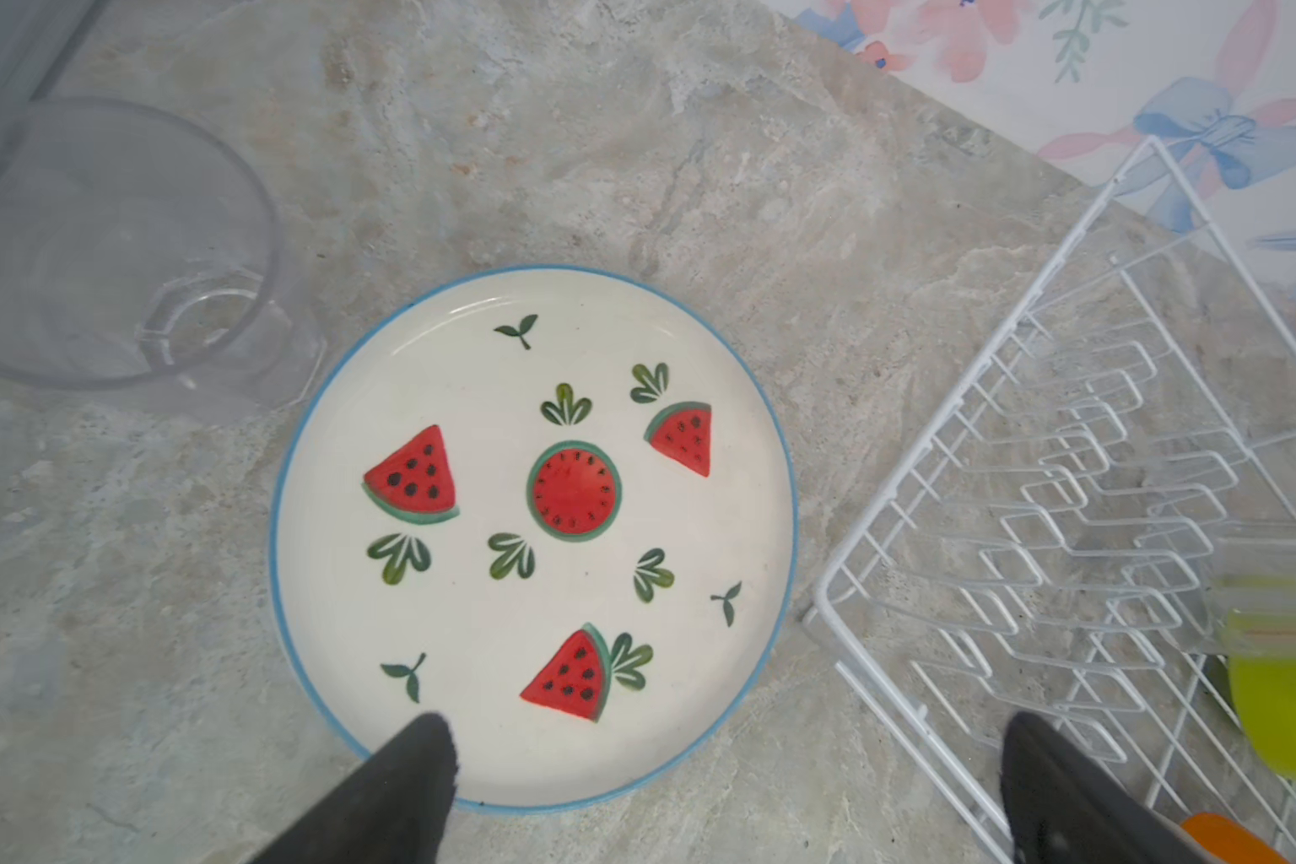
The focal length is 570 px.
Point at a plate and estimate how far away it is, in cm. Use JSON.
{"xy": [536, 515], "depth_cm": 24.2}
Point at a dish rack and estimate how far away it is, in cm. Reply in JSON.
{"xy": [1143, 413], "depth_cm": 45.1}
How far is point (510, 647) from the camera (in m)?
0.230
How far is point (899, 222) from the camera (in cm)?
39.7
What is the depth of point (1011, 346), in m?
0.413
